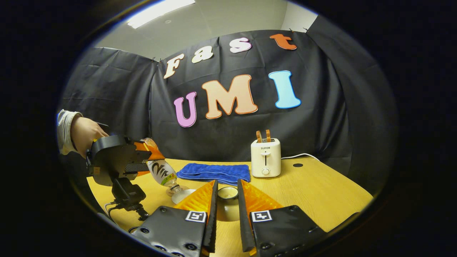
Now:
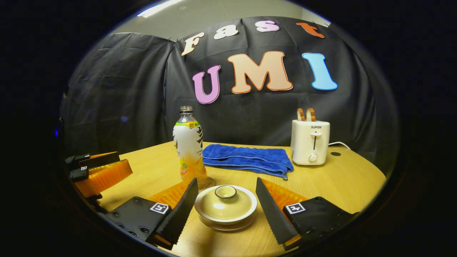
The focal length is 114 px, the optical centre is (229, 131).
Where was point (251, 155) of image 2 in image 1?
[217, 171]
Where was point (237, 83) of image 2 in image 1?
[210, 109]
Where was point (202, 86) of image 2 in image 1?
[182, 110]
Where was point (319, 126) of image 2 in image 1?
[267, 147]
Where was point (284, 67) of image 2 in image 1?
[250, 91]
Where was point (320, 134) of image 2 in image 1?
[269, 153]
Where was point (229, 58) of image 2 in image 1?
[203, 85]
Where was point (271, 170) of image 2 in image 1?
[231, 182]
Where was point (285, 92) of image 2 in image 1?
[251, 114]
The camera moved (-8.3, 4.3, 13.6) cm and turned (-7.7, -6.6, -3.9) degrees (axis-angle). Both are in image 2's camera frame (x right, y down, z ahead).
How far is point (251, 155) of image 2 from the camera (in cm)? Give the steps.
Match in image 1: (217, 171)
Lens distortion: too large to triangulate
Depth ~ 37.4 cm
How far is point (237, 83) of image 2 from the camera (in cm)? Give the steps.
Match in image 1: (210, 109)
Lens distortion: too large to triangulate
Depth ~ 67.8 cm
